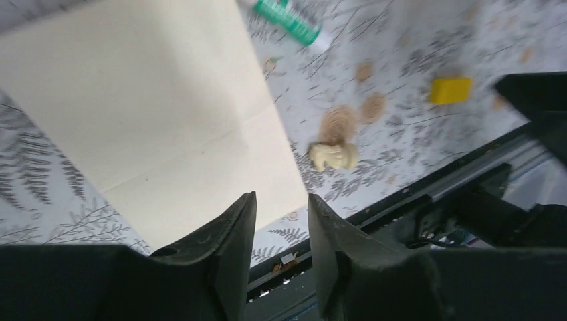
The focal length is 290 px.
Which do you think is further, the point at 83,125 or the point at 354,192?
the point at 354,192

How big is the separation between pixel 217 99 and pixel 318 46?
0.261 ft

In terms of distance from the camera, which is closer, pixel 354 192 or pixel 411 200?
pixel 354 192

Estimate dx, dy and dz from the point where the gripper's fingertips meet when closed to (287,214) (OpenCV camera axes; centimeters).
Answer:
(0.5, 2.9, 12.3)

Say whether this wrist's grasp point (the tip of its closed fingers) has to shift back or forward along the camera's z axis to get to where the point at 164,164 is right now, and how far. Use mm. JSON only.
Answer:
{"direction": "forward", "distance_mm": 51}

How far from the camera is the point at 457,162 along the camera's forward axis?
1.284ft

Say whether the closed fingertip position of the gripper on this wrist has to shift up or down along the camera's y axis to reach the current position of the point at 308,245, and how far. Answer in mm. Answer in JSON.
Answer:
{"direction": "down", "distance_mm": 72}

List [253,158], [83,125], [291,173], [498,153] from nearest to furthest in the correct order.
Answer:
[83,125]
[253,158]
[291,173]
[498,153]

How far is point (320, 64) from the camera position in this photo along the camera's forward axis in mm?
226

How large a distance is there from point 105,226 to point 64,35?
121mm

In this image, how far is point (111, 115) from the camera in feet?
0.568

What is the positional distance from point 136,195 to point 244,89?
0.106 meters

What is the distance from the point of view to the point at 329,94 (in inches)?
9.51

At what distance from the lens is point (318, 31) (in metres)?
0.194

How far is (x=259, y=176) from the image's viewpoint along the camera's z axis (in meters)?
0.240

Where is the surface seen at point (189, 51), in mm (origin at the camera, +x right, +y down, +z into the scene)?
(-60, -71, 180)

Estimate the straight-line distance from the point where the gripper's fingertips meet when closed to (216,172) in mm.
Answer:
88

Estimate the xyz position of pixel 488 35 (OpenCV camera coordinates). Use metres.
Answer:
(0.220, -0.139, 0.308)

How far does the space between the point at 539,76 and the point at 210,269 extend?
0.784 feet

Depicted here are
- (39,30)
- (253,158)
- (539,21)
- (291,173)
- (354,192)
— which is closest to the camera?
(39,30)

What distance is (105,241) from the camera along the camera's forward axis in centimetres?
20.2

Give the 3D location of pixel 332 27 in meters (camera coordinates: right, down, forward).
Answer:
(0.036, -0.104, 0.219)

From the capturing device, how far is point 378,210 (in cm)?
34.5

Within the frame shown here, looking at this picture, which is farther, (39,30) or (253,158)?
(253,158)

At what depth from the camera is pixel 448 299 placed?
0.030 metres

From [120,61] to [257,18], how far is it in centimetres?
8.9

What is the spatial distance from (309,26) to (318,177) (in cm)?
13.4
